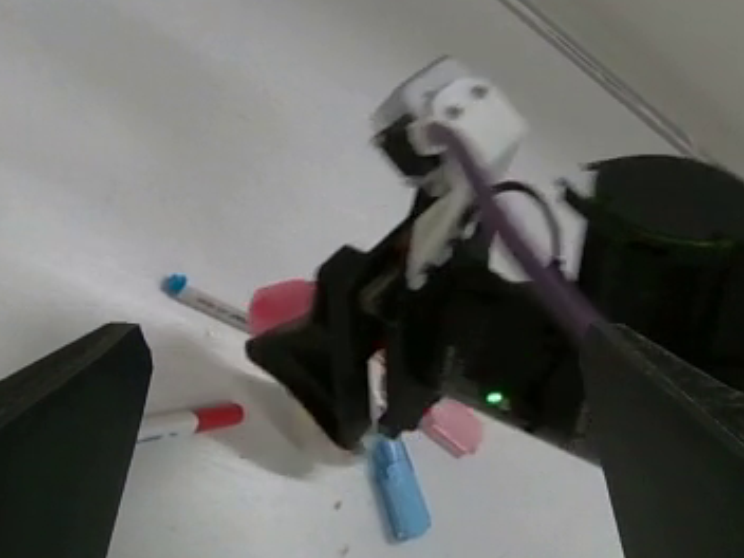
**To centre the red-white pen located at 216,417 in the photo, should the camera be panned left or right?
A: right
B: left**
B

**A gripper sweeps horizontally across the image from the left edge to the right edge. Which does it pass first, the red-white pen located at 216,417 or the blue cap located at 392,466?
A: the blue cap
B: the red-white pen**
B

